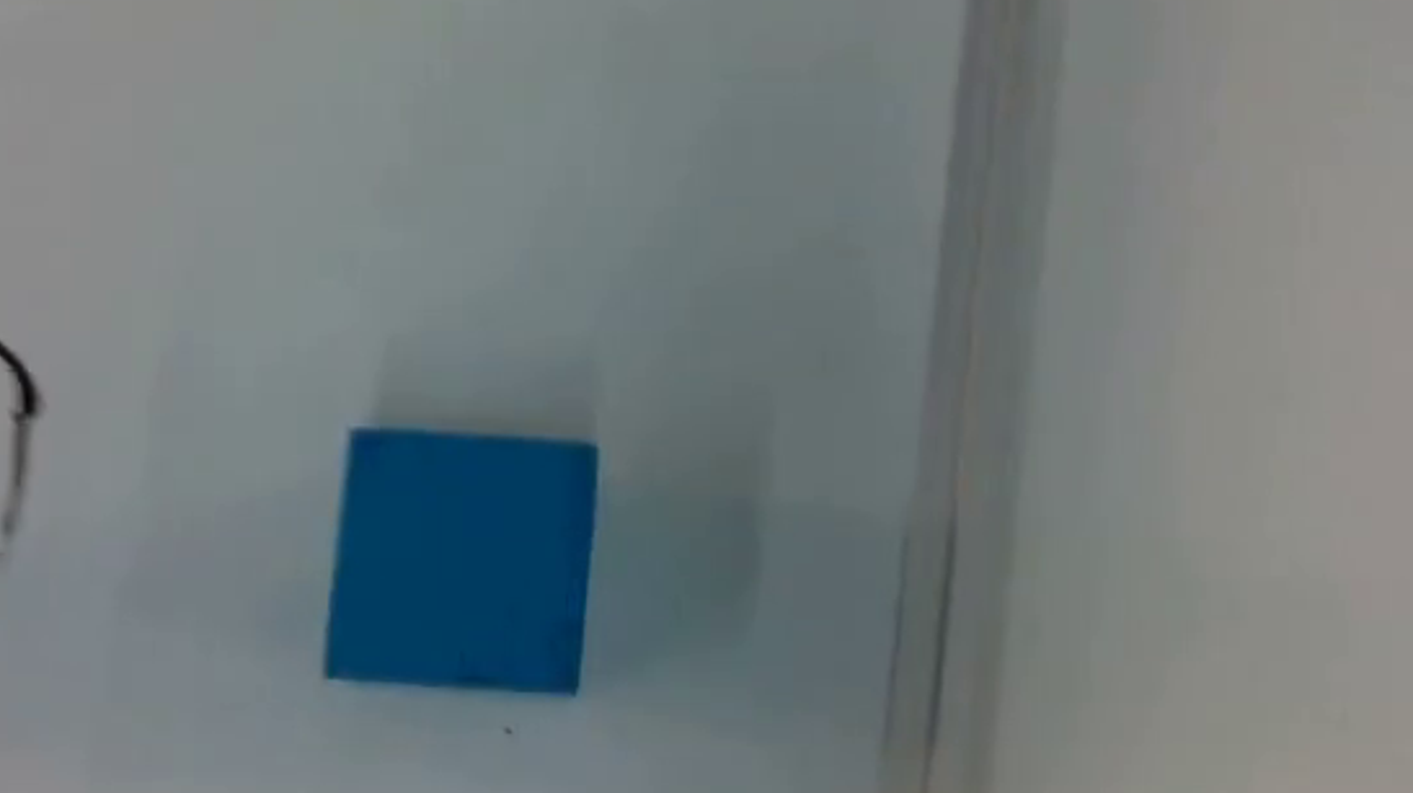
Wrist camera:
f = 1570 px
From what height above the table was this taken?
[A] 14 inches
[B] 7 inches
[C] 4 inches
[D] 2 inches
[A] 14 inches
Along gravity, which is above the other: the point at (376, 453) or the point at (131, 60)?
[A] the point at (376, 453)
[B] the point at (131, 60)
[A] the point at (376, 453)
